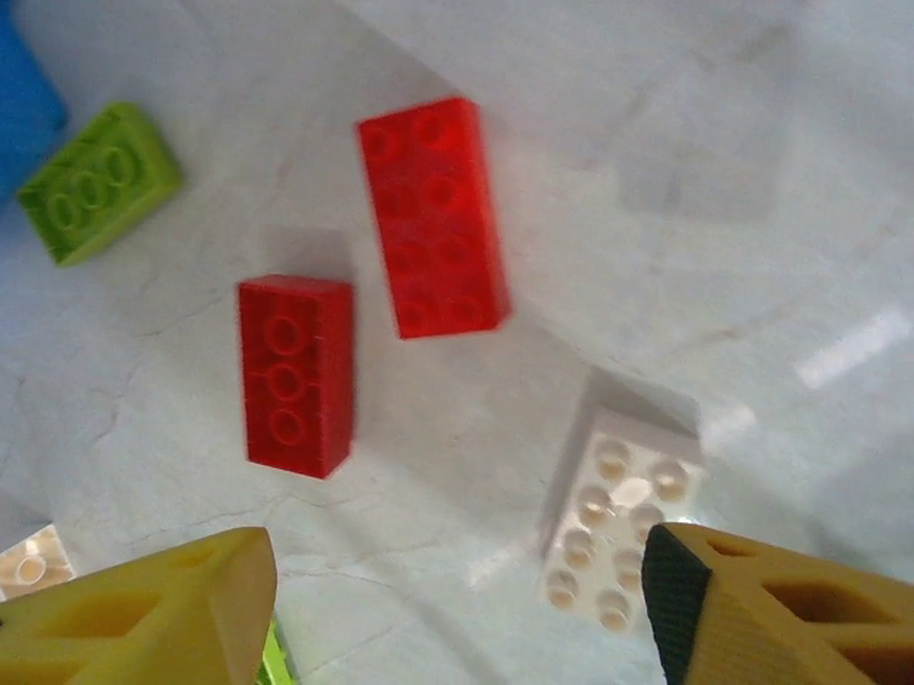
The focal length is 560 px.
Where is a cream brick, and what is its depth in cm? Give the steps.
Position in the image: (621, 517)
Endpoints: (580, 614), (655, 426)
Apparent span = √((655 - 580)² + (614 - 426)²) = 202 px
Actual span ≈ 6.3 cm
Distance = focal length · actual span / apparent span = 560 · 6.3 / 202 = 17.5 cm
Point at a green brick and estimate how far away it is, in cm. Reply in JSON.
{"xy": [96, 200], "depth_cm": 20.4}
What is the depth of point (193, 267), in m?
0.209
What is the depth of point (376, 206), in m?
0.157
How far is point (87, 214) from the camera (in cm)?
20.8
